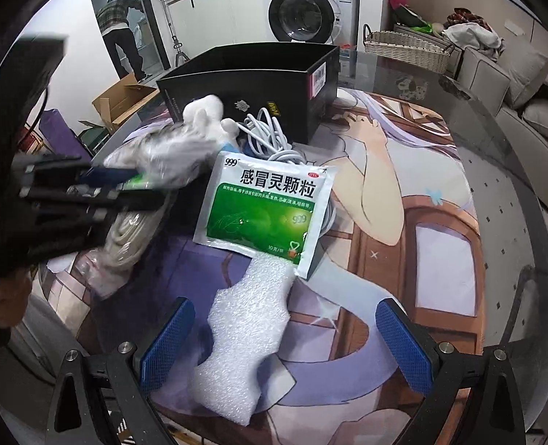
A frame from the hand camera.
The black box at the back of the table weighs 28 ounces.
Looking at this photo, is the medicine sachet @ column 267, row 208 or the point @ column 205, row 113 farther from where the picture was taken? Tell me briefly.
It would be the point @ column 205, row 113.

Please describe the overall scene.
Several objects, including a black box, a coiled cable, a green item in clear packaging and a pale, grainy object, are gathered on a patterned tabletop. Blue-grey gripper fingers with black pads extend from the bottom edge, and a dark, ridged device reaches in from the left. A wicker basket and a cardboard box are visible in the background.

Less than 2.8 inches from the camera: is that where the white foam @ column 245, row 331 is?
nope

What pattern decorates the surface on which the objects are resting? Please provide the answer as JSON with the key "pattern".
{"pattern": "overlapping circles"}

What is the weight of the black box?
28 ounces

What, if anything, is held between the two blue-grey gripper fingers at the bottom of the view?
Nothing; the fingers are open.

depth from camera for the black box @ column 245, row 81
In inches, please. Tell me briefly.
6.3 inches from the camera.

what is distance of the printed mat @ column 437, row 241 to the camera
In inches, please. Tell me briefly.
That's 5.2 inches.

